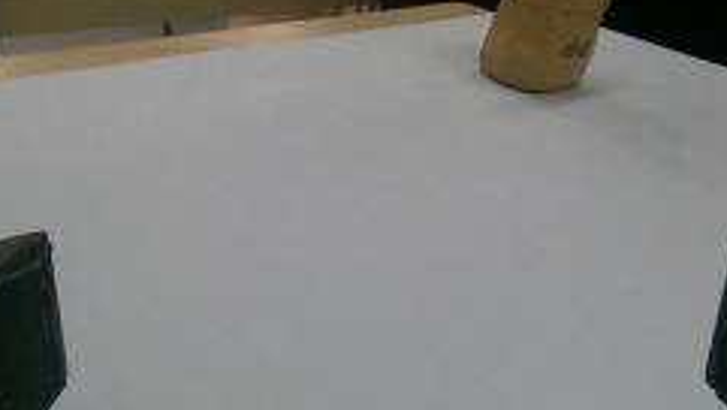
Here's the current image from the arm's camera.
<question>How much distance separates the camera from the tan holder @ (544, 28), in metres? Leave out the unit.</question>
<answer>0.473</answer>
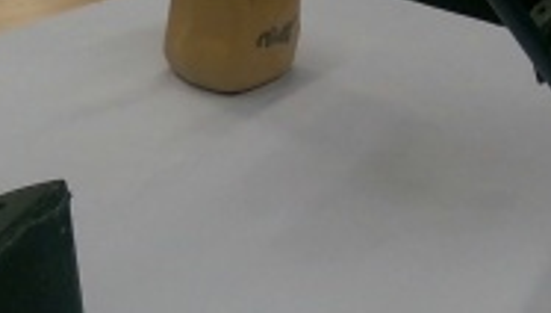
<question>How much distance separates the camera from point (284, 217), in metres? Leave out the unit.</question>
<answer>0.285</answer>
